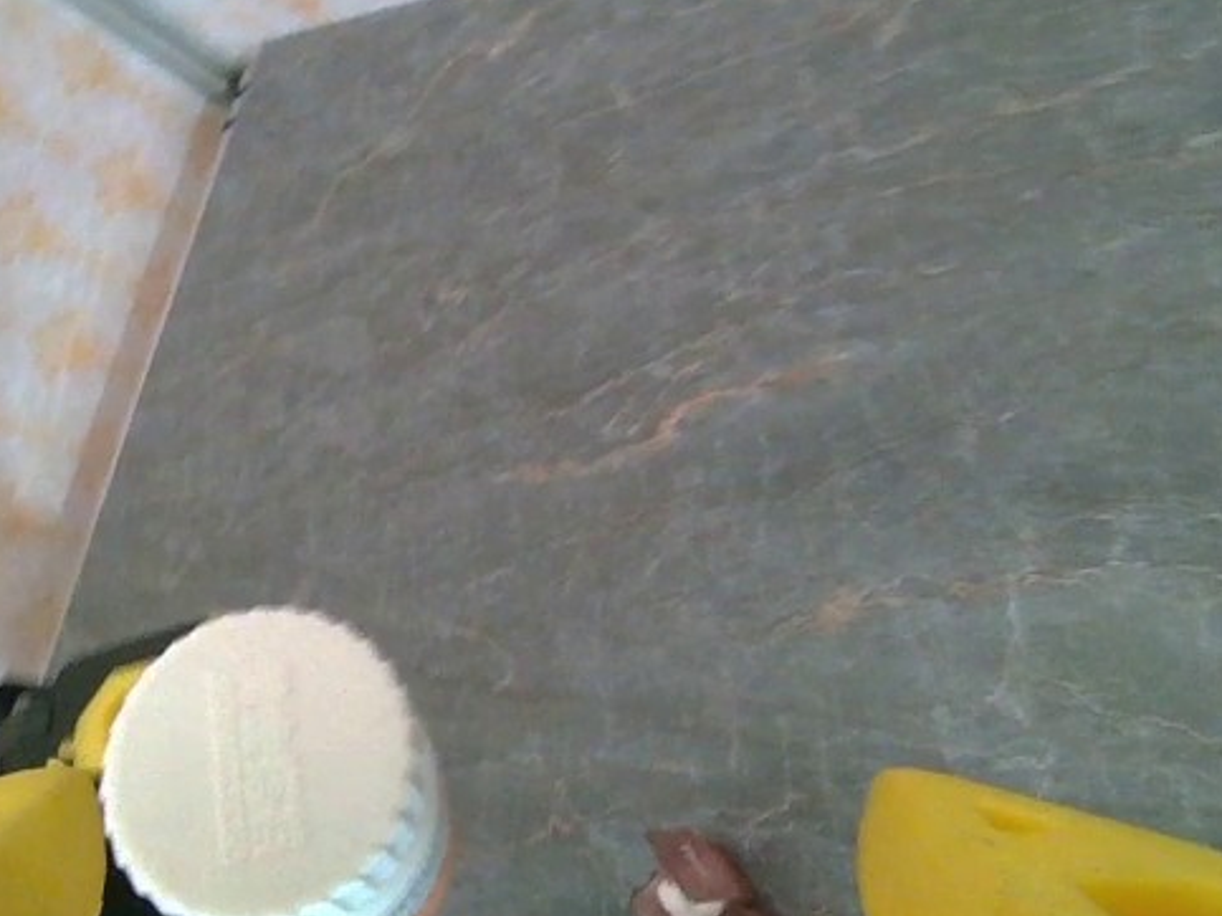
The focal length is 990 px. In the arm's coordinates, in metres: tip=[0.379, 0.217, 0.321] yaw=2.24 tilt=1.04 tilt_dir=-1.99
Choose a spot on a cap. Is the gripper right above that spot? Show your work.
Cap: at (269, 780)
Spot straight below the gripper: (1068, 861)
Offset right in the image ≈ -0.042 m
Offset up in the image ≈ 0.006 m
Image right, in the arm's axes = (cos(yaw), sin(yaw)) = (cos(2.24), sin(2.24)) = (-0.620, 0.784)
Image up, in the arm's axes = (-sin(yaw), cos(yaw)) = (-0.784, -0.620)
Move = offset right × image right + offset up × image up = -0.042 × (-0.620, 0.784) + 0.006 × (-0.784, -0.620) = (0.021, -0.037) m
Target = tip + move = (0.379, 0.217) + (0.021, -0.037) = (0.400, 0.180) m
Length of the move = √(0.021² + (-0.037)²) = 0.043 m
Lined up (within 0.02 m)? 0.043 ≥ 0.02, so no
